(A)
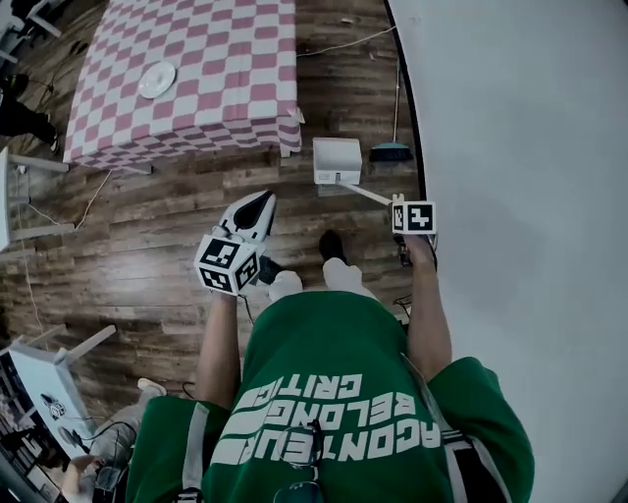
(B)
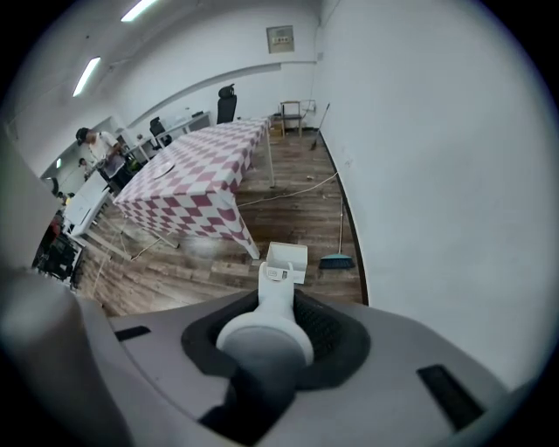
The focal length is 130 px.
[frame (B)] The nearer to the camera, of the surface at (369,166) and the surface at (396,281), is the surface at (396,281).
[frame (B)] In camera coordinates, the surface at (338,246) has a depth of one thousand forty-four millimetres.
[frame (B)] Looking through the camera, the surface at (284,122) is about two thousand four hundred forty-three millimetres away.
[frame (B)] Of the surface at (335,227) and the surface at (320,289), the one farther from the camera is the surface at (335,227).
